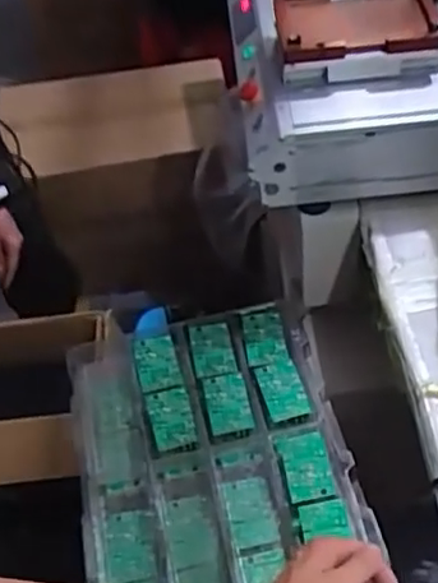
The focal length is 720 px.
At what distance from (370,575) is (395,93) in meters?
0.664

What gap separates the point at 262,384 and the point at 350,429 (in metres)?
0.177

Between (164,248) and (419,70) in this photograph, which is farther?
(164,248)

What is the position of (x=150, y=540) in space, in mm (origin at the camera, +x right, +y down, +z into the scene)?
(-92, 329, 939)

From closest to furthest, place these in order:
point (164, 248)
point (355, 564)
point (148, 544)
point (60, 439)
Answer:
point (355, 564) < point (148, 544) < point (60, 439) < point (164, 248)

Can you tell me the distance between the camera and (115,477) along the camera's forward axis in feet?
3.246

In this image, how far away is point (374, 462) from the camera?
3.469ft

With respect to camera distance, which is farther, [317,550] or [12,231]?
[12,231]

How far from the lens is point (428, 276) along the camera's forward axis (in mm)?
953

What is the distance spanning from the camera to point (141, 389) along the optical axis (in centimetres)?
106.9

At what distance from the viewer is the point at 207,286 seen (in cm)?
184.6

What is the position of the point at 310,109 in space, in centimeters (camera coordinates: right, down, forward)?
(12.5, -24.3, 100.0)

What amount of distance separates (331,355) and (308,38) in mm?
522

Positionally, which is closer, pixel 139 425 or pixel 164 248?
pixel 139 425

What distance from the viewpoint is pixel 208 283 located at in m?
1.837

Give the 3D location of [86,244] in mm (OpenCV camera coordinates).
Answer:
(-316, -109, 1792)

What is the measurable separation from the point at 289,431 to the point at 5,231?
0.607 meters

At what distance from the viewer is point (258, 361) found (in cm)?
105.5

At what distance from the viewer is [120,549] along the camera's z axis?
3.089 ft

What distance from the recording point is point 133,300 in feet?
6.560

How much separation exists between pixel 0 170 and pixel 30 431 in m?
0.566

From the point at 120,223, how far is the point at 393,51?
0.887 m

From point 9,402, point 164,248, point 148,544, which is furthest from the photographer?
point 164,248
